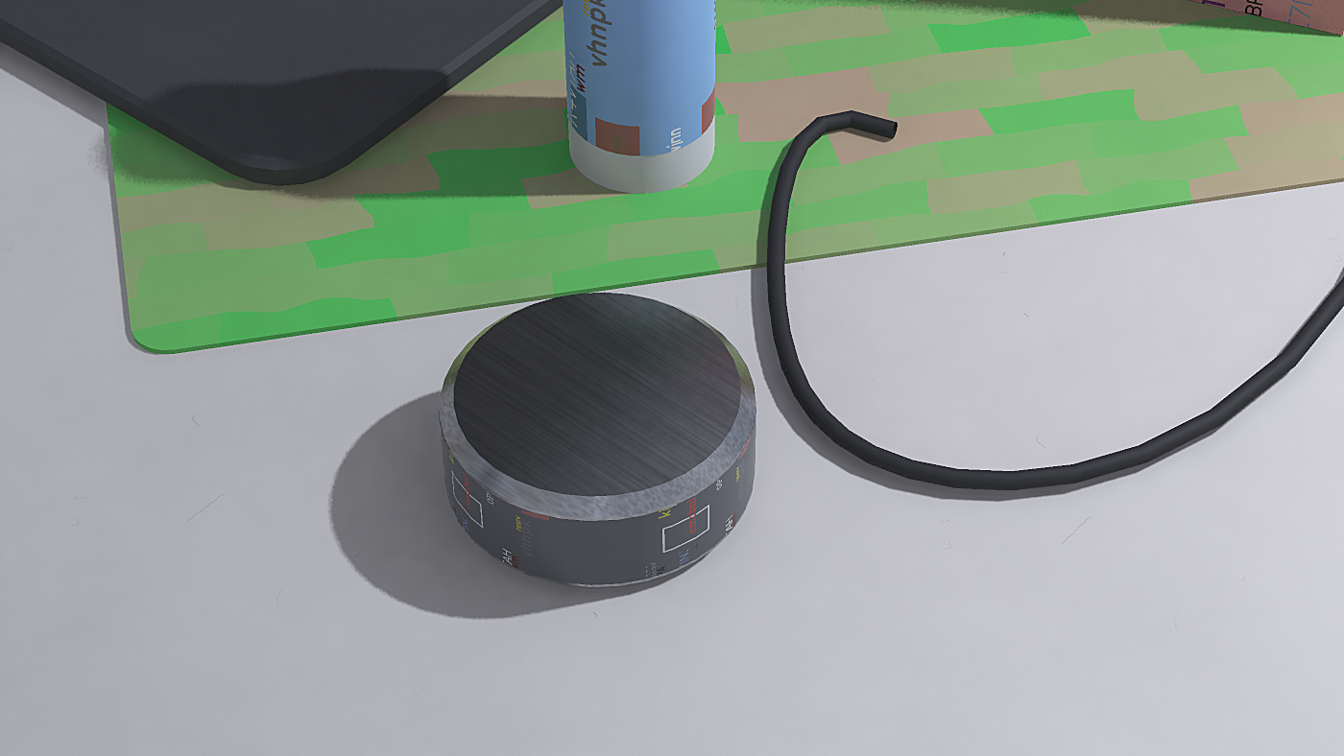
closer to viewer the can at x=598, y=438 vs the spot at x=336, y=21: can at x=598, y=438
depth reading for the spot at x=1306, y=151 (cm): 89.9
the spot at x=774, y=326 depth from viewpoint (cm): 83.9
